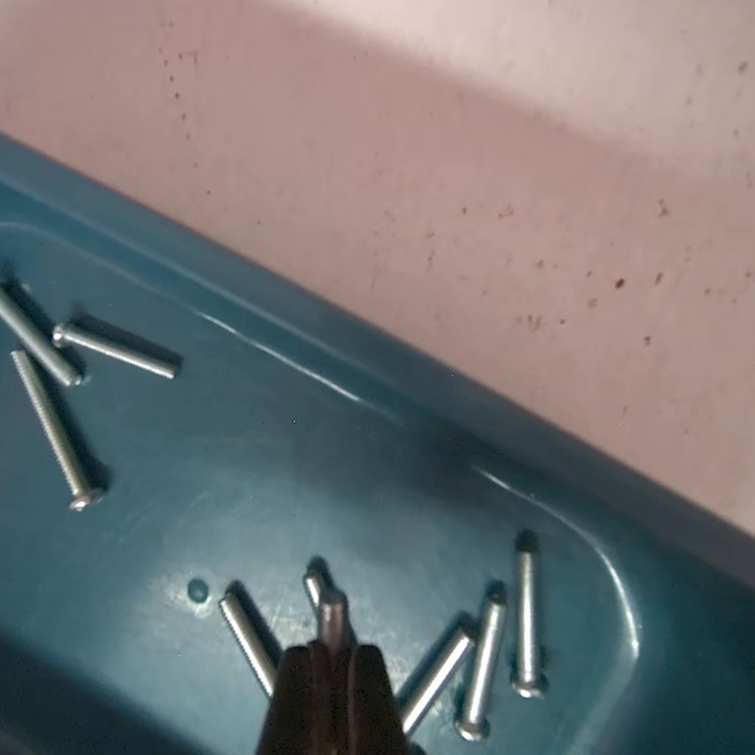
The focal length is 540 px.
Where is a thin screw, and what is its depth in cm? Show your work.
Location: (84, 494)
Endpoints: (31, 360), (88, 505)
Apparent size = √((88 - 31)² + (505 - 360)²) = 156 px
True size ≈ 3.9 cm
Depth = focal length × true size / apparent size = 540 × 3.9 / 156 = 13.5 cm
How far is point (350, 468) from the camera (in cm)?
13.7
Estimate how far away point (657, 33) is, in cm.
12.4
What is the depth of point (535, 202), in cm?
12.8
